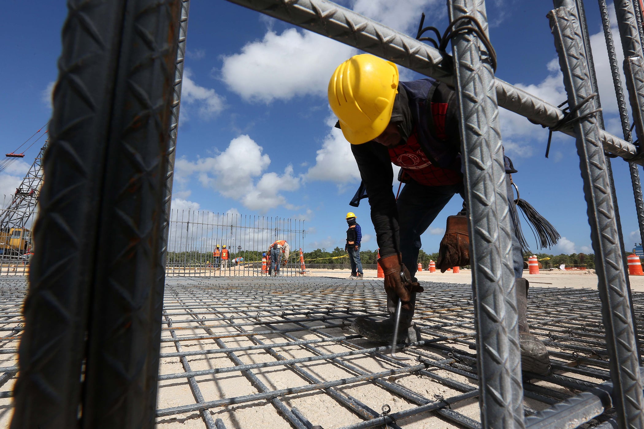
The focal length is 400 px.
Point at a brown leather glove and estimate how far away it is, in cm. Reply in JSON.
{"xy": [454, 244], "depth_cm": 114.8}
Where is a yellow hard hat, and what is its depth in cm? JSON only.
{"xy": [363, 96], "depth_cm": 131.1}
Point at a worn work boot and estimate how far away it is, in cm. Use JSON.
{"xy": [527, 339], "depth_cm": 116.1}
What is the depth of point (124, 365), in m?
0.43
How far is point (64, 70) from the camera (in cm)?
42.8
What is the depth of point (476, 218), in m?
0.64
